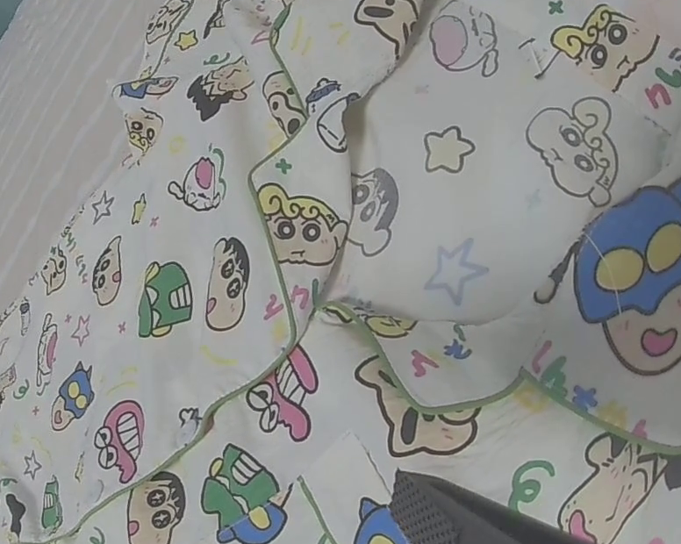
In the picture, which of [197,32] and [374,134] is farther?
[197,32]

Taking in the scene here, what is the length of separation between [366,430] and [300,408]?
34 millimetres

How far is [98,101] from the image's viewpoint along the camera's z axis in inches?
15.68

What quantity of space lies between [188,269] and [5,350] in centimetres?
26.2

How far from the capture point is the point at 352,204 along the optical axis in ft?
0.72

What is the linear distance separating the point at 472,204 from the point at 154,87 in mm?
240

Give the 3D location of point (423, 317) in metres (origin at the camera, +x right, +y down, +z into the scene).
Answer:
(0.035, 0.018, 0.196)

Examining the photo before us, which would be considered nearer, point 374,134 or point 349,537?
point 349,537

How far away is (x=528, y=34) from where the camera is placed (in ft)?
0.66

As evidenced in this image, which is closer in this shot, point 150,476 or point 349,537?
point 349,537

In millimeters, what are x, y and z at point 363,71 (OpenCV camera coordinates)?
(16, -98, 222)

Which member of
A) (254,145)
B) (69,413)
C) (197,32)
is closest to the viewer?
(254,145)

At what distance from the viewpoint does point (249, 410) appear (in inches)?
8.39

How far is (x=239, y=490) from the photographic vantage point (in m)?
0.21

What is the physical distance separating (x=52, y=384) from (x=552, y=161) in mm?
360

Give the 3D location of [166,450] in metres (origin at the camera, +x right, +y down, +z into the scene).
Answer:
(-0.091, 0.101, 0.229)

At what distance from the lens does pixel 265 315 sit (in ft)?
0.73

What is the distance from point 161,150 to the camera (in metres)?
0.30

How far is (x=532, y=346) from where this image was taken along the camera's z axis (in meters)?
0.15

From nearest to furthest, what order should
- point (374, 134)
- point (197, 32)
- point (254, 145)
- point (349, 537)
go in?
point (349, 537) < point (374, 134) < point (254, 145) < point (197, 32)

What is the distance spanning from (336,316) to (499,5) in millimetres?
168

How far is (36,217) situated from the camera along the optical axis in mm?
406

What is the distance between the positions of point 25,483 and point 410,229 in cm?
34.8
